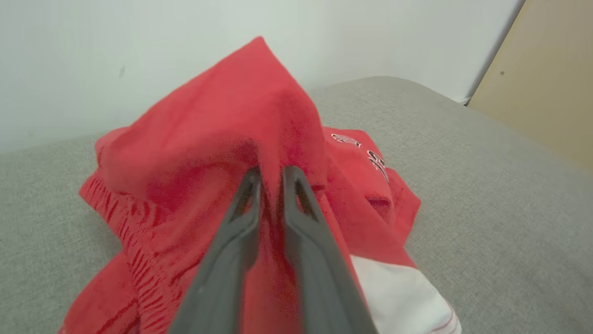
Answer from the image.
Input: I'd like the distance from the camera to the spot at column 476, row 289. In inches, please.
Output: 8.7 inches
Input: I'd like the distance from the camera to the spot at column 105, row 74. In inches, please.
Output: 15.0 inches
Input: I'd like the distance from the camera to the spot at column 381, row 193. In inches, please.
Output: 7.0 inches
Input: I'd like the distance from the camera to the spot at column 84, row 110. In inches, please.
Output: 15.2 inches
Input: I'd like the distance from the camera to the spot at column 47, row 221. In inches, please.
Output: 6.9 inches
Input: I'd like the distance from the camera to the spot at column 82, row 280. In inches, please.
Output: 6.0 inches
